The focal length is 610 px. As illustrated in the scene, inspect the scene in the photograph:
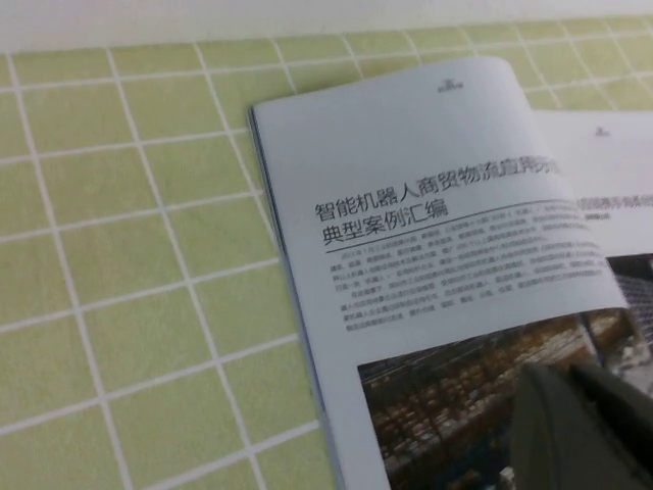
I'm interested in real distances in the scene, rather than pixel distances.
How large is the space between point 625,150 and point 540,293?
6.22 inches

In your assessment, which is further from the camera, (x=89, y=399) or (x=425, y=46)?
(x=425, y=46)

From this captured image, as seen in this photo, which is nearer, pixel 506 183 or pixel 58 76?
pixel 58 76

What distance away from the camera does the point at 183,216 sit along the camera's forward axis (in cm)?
30.0

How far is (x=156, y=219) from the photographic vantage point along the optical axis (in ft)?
0.966

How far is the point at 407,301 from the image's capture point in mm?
316

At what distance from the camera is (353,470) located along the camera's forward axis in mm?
263

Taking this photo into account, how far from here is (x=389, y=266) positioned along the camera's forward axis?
1.061ft

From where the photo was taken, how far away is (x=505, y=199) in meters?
0.367

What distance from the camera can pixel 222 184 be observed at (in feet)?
1.041

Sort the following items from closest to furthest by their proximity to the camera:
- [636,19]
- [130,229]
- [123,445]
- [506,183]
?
[123,445] → [130,229] → [506,183] → [636,19]

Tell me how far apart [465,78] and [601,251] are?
5.55 inches

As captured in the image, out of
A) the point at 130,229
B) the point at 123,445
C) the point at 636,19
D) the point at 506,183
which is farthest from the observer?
the point at 636,19

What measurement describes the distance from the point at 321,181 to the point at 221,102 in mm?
72

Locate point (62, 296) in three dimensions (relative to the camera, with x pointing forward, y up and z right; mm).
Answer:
(262, -21, -113)

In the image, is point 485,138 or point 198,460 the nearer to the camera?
point 198,460

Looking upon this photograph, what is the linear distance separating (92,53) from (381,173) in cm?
17.1

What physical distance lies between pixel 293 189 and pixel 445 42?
7.22 inches

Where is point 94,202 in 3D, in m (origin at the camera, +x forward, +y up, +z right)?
(0.289, 0.021, -0.110)

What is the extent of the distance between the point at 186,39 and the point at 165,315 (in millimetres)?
169

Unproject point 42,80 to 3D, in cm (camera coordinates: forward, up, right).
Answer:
(31.3, 8.5, -14.5)

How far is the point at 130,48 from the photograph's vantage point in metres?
0.340

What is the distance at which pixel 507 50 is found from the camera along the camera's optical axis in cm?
45.0
